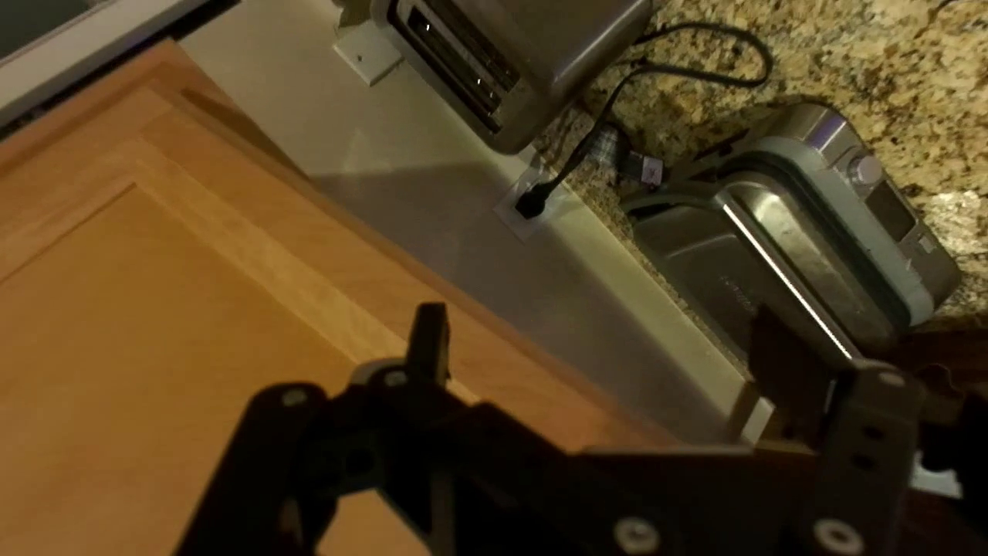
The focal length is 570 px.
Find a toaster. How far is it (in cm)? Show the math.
Location: (780, 228)
Edges: (715, 145), (873, 355)
Apparent size = √((873 − 715)² + (355 − 145)²) = 263 px
Real size ≈ 30.2 cm
Depth = focal length × real size ÷ apparent size = 570 × 30.2 ÷ 263 = 65.5 cm
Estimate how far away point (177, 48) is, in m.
0.380
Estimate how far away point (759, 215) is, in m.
0.609
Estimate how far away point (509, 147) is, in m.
0.710
